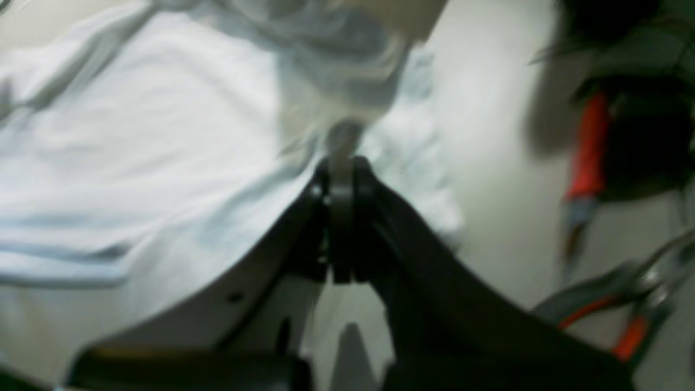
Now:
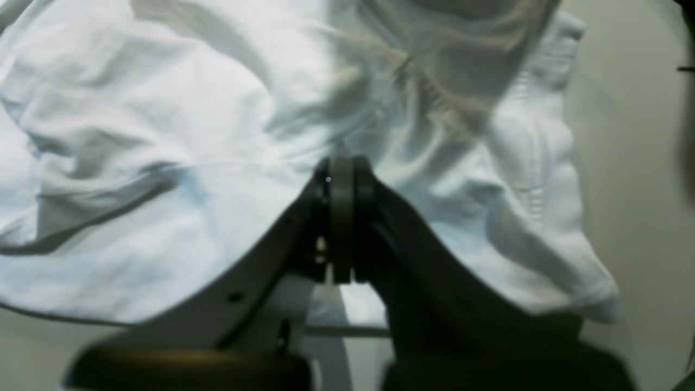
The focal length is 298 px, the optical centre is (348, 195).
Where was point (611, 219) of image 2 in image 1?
[467, 184]
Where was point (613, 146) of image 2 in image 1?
[467, 132]
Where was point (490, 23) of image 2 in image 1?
[378, 57]
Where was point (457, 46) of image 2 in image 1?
[357, 78]
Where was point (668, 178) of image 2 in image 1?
[508, 149]
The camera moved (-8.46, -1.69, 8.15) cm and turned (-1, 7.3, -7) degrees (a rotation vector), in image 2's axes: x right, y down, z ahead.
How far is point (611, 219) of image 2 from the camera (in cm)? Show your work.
In image 1: (467, 184)
Lens distortion: small
Corrected for the turn = (467, 184) rotated by (1, -7.3, 7) degrees = (426, 191)
Disparity in x = 426 - 611 = -185 px
Pixels from centre = 426 - 348 = 78 px
Depth = (focal length * move right - pixels from centre * move ahead) / disparity = (298 * (-8.46) - 78 * 8.15) / (-185) = (-2521.08 - 635.7) / (-185) = -3156.78 / (-185) = 17.1 cm
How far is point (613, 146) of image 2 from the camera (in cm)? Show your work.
In image 1: (467, 132)
Lens distortion: small
Corrected for the turn = (467, 132) rotated by (1, -7.3, 7) degrees = (432, 142)
Disparity in x = 432 - 613 = -181 px
Pixels from centre = 432 - 348 = 84 px
Depth = (focal length * move right - pixels from centre * move ahead) / disparity = (298 * (-8.46) - 84 * 8.15) / (-181) = (-2521.08 - 684.6) / (-181) = -3205.68 / (-181) = 17.7 cm
